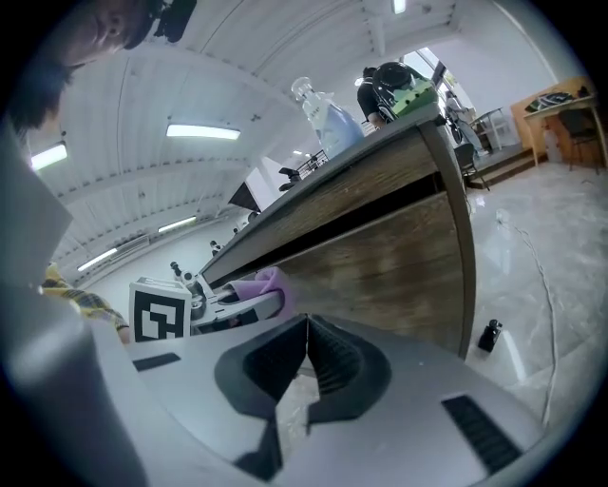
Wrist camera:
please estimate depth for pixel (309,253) Maybe 24 centimeters.
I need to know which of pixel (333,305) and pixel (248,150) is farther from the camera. I think pixel (248,150).
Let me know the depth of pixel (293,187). I'd say 19 centimeters.
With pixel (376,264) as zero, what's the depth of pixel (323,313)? Roughly 9 centimeters farther from the camera.
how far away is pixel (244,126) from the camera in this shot Close to 223 centimeters.
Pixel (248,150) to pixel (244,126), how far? About 86 centimeters.
